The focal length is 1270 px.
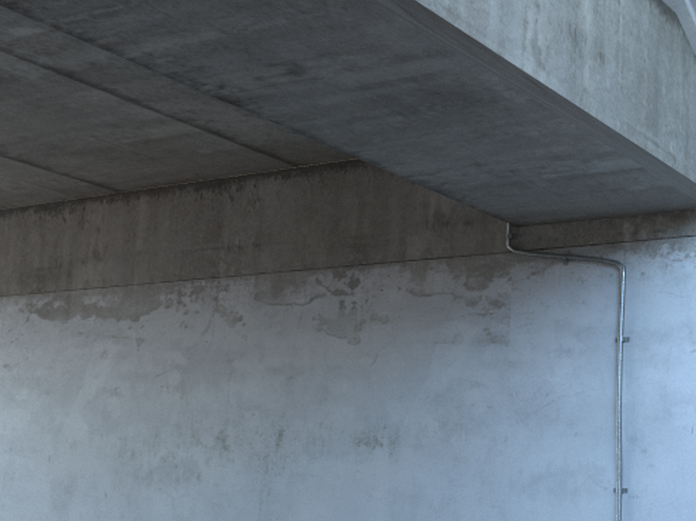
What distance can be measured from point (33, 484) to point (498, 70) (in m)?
5.03

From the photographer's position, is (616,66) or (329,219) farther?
(329,219)

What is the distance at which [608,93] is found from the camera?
15.1 feet

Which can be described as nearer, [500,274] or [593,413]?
[593,413]

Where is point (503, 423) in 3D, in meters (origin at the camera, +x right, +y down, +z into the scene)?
(0.76, 0.80, 6.12)

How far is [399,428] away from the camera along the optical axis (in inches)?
255

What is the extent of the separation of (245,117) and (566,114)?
7.39 feet

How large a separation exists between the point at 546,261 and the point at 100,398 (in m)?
3.08

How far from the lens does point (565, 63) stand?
4.33m

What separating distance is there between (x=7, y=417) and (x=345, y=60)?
4.99m

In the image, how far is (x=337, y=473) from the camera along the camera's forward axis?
665 cm

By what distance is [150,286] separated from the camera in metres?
7.71

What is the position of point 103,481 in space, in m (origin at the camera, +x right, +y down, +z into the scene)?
(-1.46, 1.33, 7.65)

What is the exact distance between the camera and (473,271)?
6.39m

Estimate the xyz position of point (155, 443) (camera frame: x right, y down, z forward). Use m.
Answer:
(-1.13, 1.07, 7.46)

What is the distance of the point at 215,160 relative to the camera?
23.5ft

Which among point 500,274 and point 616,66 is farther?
point 500,274

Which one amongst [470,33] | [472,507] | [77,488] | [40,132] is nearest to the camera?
[470,33]

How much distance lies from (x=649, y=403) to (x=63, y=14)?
3202mm

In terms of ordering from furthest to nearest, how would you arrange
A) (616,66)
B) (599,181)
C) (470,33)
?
(599,181) → (616,66) → (470,33)

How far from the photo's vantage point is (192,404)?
734 cm

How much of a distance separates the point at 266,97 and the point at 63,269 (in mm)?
4049

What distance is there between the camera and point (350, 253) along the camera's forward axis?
6.86m
